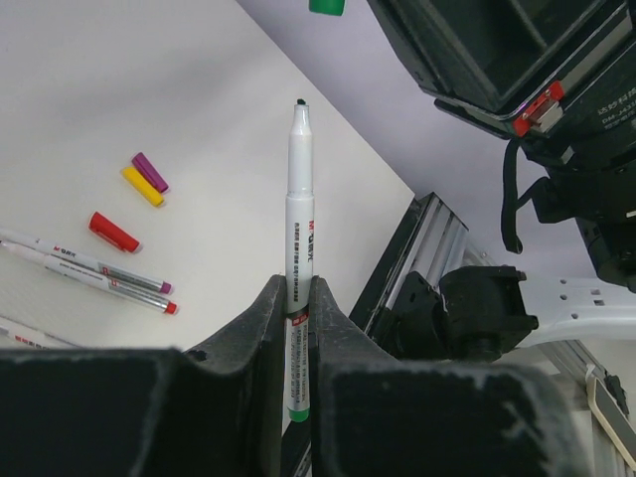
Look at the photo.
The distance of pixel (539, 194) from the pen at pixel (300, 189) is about 19 centimetres.
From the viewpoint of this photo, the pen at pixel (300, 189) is 13 centimetres away.
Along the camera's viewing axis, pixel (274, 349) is 11 centimetres out.
